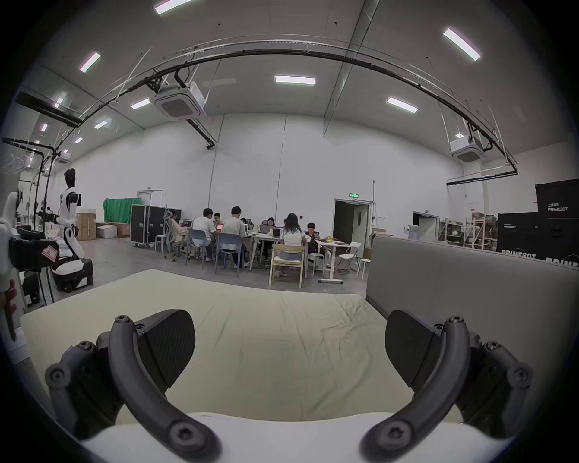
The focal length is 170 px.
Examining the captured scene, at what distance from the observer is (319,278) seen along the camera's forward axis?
3242mm

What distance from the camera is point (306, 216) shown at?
6.165m

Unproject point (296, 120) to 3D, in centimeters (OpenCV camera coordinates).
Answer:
(28.9, -448.9, 601.0)

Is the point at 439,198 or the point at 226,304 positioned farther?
the point at 439,198

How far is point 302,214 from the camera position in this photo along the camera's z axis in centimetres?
615.9

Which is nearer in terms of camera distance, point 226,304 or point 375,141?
point 226,304

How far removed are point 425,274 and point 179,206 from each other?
754.0 cm

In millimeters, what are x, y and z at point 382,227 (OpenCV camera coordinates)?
(3718, -171, 6257)

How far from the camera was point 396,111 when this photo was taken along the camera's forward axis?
4.526 metres

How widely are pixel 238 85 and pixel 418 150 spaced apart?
8.208 m

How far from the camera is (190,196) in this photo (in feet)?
19.802

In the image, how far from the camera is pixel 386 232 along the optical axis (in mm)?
6270

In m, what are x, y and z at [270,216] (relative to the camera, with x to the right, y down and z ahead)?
(-0.663, -0.554, 6.132)

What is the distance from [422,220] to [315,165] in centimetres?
621.6

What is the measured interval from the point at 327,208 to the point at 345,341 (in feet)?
18.895

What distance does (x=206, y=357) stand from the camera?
504 millimetres

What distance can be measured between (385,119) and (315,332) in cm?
768.1

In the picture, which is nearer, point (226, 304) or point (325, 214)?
point (226, 304)

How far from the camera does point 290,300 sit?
1.186m

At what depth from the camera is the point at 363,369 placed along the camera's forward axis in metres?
0.494

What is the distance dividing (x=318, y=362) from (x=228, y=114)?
8192mm
